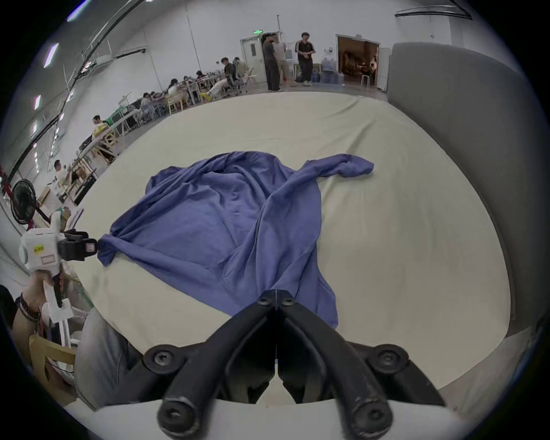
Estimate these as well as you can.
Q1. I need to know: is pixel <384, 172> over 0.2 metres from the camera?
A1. yes

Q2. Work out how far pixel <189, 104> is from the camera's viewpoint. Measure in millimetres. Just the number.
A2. 3995

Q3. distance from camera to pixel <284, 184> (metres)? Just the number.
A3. 0.286

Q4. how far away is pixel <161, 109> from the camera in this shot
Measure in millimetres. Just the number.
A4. 3963

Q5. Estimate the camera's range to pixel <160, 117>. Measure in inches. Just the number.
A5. 165.6

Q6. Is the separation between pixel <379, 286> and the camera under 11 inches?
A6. yes

